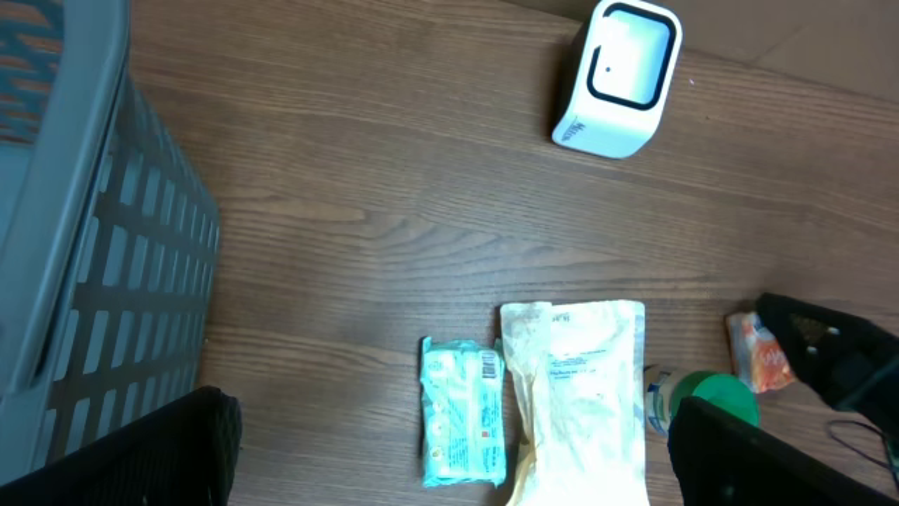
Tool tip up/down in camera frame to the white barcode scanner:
Up.
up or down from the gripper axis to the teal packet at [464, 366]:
Down.
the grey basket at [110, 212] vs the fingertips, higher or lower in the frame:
Higher.
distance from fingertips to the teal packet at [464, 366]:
31.4cm.
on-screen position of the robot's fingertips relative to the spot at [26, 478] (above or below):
Above.
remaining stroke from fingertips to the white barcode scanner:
38.5cm.
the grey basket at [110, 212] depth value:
18.3cm.
